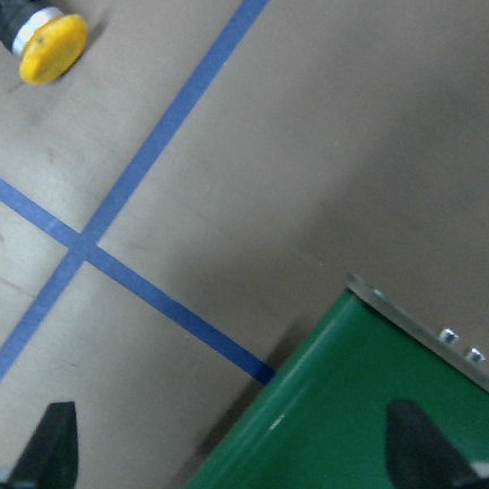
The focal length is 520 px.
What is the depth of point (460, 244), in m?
0.26
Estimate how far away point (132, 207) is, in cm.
26.6
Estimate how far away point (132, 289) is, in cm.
27.3
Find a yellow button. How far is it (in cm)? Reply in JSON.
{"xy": [57, 44], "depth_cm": 22.6}
